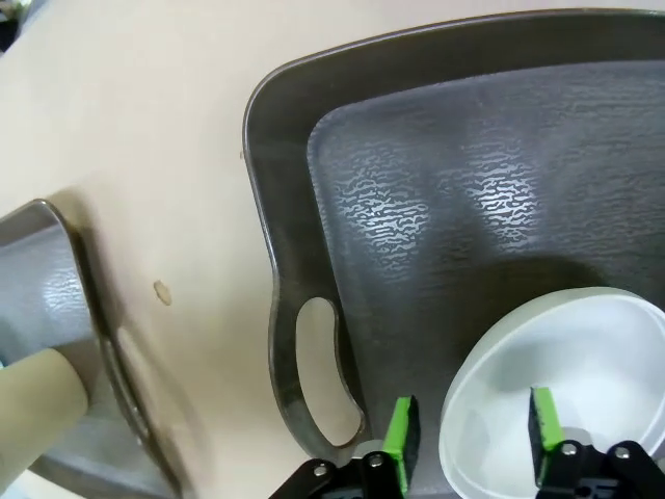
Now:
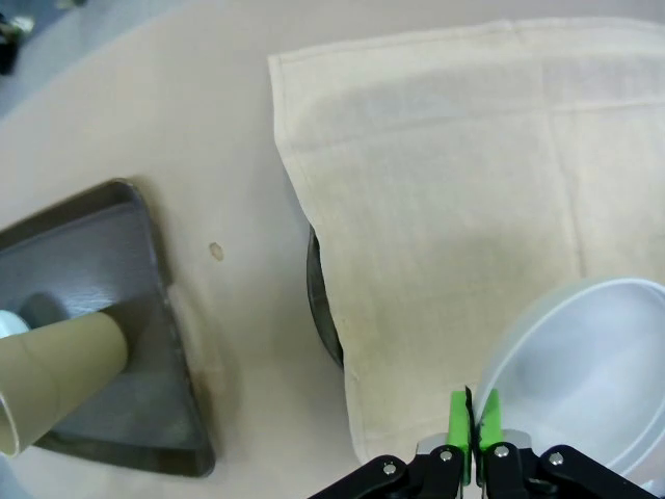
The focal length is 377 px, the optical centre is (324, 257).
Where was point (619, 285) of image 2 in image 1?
on the gripper
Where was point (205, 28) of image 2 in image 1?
out of view
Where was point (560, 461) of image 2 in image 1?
on the gripper
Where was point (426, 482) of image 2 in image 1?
on the gripper
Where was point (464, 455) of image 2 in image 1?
on the gripper
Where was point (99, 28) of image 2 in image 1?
out of view
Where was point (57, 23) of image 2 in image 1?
out of view
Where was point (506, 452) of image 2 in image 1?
on the gripper
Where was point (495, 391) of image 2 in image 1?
on the gripper
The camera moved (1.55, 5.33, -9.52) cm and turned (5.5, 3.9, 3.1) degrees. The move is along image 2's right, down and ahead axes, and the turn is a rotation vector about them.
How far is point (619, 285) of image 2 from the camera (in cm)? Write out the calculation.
Same point in image 1: it moves with the camera, so can't triangulate
Depth ≈ 10.7 cm
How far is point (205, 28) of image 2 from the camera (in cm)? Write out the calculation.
Same point in image 1: out of view, so can't triangulate
Depth ≈ 22.7 cm
